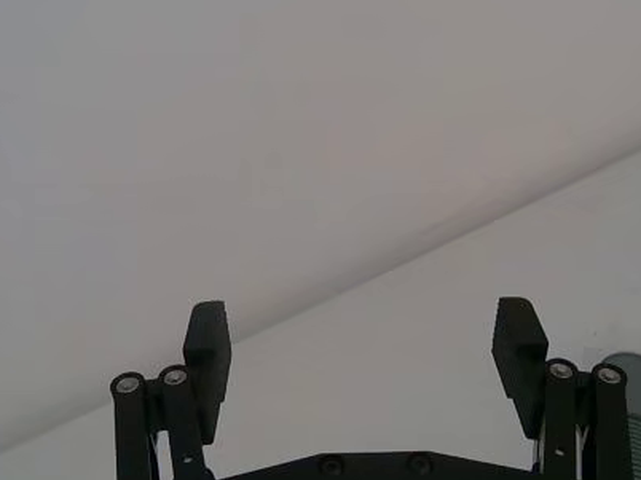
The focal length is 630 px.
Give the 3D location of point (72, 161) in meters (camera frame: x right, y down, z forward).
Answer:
(-0.116, -0.037, 0.298)

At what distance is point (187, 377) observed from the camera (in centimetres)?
14.6

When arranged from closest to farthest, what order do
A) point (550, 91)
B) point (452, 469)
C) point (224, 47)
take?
1. point (452, 469)
2. point (224, 47)
3. point (550, 91)

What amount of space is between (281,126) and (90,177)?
103 millimetres

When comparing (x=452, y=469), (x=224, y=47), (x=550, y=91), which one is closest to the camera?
(x=452, y=469)

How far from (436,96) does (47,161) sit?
0.740 feet

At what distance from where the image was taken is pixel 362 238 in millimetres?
400

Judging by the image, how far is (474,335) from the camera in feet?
1.050

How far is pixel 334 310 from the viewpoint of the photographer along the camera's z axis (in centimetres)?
36.2

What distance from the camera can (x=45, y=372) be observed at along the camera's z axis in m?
0.330

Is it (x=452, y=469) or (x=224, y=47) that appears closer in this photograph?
(x=452, y=469)

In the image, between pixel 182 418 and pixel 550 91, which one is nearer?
pixel 182 418

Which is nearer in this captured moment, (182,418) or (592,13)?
(182,418)

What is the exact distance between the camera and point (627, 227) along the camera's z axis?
0.388 metres

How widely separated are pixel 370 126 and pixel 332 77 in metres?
0.041

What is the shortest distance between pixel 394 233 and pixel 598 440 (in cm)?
29.3

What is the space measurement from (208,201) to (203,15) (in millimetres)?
94

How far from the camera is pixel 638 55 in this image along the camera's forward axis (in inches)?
17.87

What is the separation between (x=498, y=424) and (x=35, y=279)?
0.227 m

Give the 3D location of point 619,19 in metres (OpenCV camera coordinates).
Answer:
(0.209, -0.154, 0.431)

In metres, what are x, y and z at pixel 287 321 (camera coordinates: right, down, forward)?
(-0.019, 0.047, 0.362)

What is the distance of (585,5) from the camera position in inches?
16.23

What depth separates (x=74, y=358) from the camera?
13.13 inches
